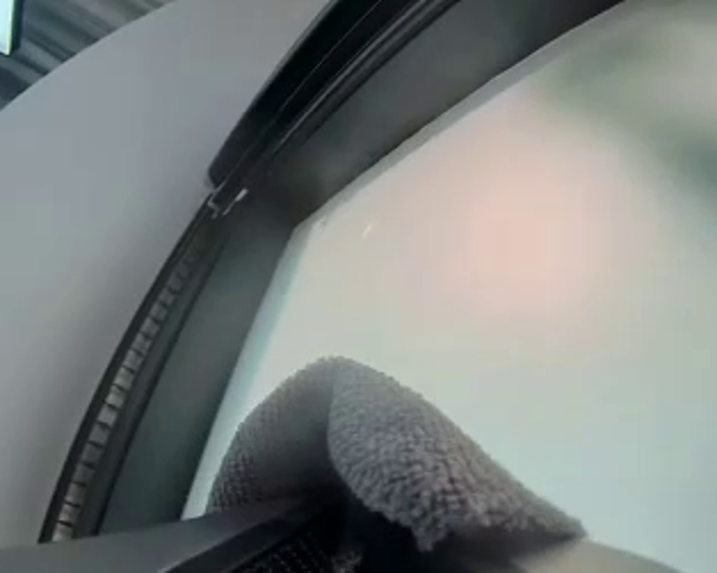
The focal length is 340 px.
whether the point at x=83, y=350 is farther from the viewer than the point at x=106, y=172 Answer: no
Could you check if the point at x=204, y=325 is closer to the camera than 20cm? Answer: no
distance camera the point at x=476, y=97
I need it in centimeters. Answer: 21.9
Is the point at x=574, y=473 less than 4cm away from where the picture was taken? Answer: no
From the camera, how far is the point at x=115, y=195? I need it in centimeters. Answer: 34.3
What's the distance to the point at x=492, y=154 from the camera position? I need it in centimeters. Answer: 17.1
In the actual world, the point at x=83, y=350 is how far from the point at x=492, y=154? I need it in centimeters. Answer: 36.8
